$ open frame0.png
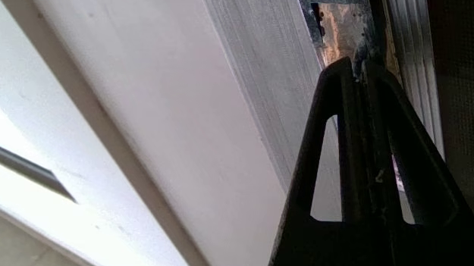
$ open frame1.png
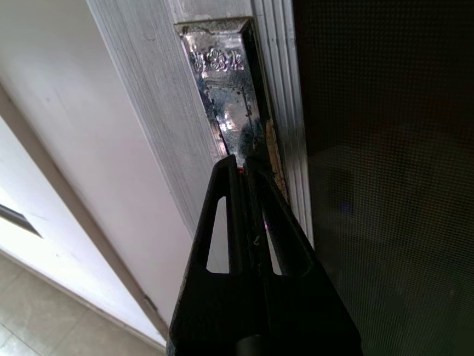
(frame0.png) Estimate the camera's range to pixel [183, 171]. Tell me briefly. Approximately 0.88 m.
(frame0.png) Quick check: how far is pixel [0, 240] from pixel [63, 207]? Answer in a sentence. That's roughly 0.98 m.
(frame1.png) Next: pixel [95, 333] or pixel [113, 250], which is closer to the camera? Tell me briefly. Closer: pixel [113, 250]
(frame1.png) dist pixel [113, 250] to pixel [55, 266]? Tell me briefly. Around 0.69 m, point to point.
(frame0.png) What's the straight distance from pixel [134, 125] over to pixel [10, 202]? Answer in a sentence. It's about 1.54 m.
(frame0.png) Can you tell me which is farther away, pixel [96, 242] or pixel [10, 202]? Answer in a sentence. Pixel [10, 202] is the farther one.
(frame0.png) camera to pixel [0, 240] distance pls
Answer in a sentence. Its depth is about 2.43 m.
